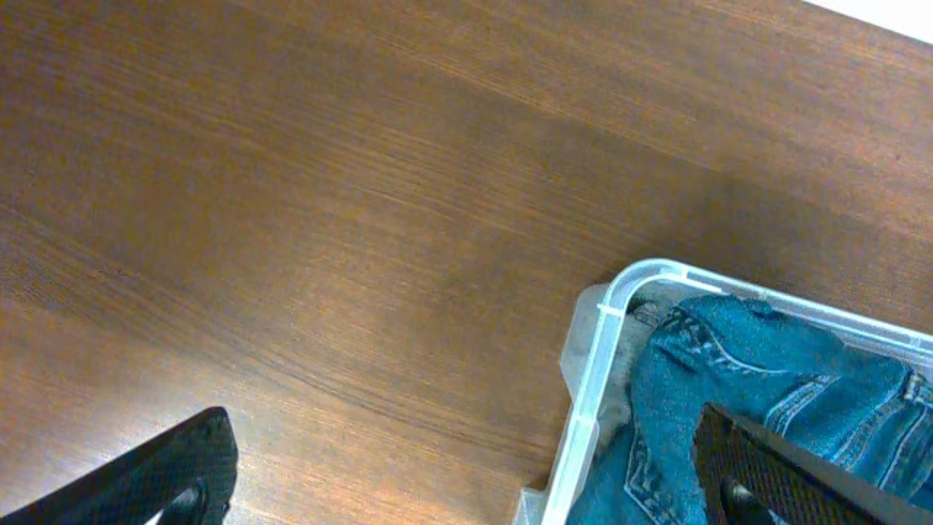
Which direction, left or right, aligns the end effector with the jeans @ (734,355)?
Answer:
right
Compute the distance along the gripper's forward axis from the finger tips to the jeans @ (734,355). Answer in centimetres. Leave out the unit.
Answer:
12.5
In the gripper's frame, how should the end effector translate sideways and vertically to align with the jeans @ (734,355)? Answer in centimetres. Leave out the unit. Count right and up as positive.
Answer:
[13.7, -7.6]
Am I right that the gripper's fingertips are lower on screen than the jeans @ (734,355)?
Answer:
yes
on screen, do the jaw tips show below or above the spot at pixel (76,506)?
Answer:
above
